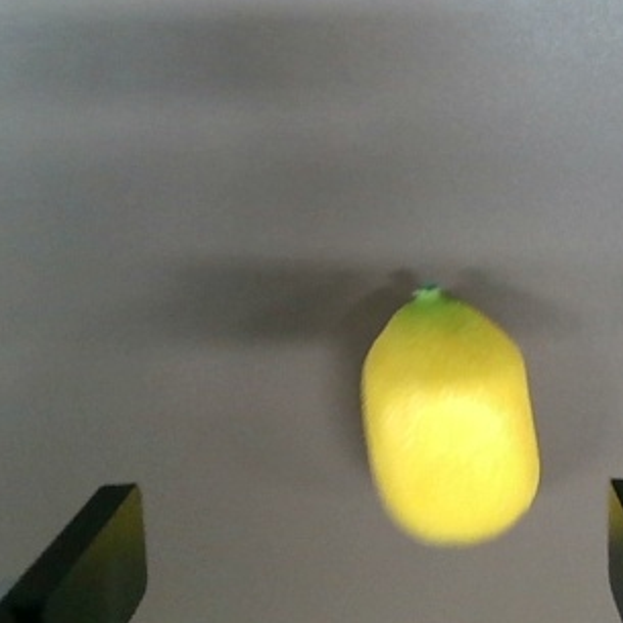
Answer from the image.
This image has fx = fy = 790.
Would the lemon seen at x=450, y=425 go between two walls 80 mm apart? Yes.
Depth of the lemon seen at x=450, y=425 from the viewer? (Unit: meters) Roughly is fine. Looks like 0.24 m.
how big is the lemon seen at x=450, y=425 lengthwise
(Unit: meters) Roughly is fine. It's about 0.09 m long.
